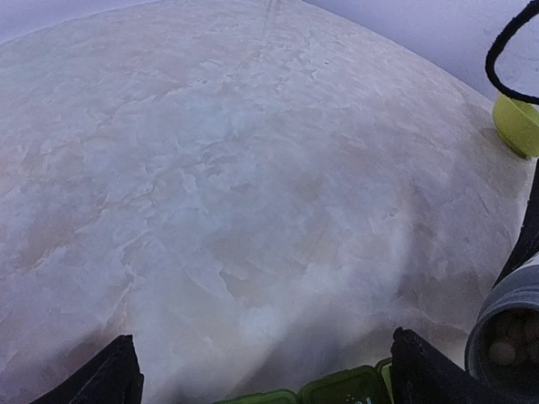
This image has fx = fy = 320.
> Looking at the grey pill bottle located at (x=526, y=289), would the lime-green bowl located at (x=524, y=129) have to come closer to the camera or go farther from it to end up there?
A. farther
B. closer
B
> On the screen, to get to the grey pill bottle located at (x=526, y=289), which vertical direction does the lime-green bowl located at (x=524, y=129) need to take?
A. down
B. up
A
> Quick check: is the hand left or right of the lime-green bowl located at (x=524, y=129) in the frame?
A. right
B. left
B
> In this image, should the gripper shift left or right to widen the gap between itself and the grey pill bottle located at (x=526, y=289)?
A. right
B. left
B
